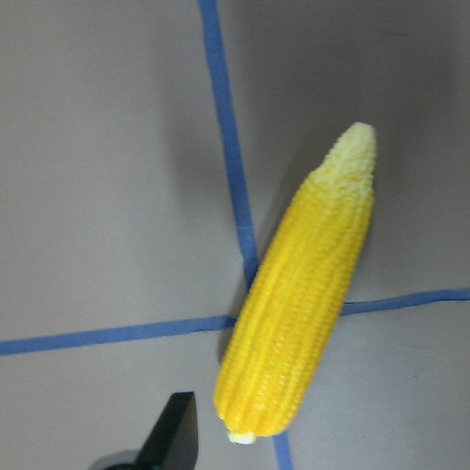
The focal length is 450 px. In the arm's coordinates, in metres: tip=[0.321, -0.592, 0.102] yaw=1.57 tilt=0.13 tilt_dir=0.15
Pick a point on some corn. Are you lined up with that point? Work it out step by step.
Corn: at (299, 294)
Going straight down, the gripper lands at: (317, 308)
Error right in the picture ~ -0.010 m
Error up in the picture ~ 0.008 m
Picture right, in the arm's axes = (cos(yaw), sin(yaw)) = (cos(1.57), sin(1.57)) = (0.001, 1.000)
Picture up, in the arm's axes = (-sin(yaw), cos(yaw)) = (-1.000, 0.001)
Move = error right * picture right + error up * picture up = -0.010 * (0.001, 1.000) + 0.008 * (-1.000, 0.001) = (-0.008, -0.010) m
Goal = tip + move = (0.321, -0.592) + (-0.008, -0.010) = (0.313, -0.602) m
Length of the move = sqrt((-0.008)**2 + (-0.010)**2) = 0.013 m
Lined up (within 0.02 m)? 0.013 < 0.02, so yes
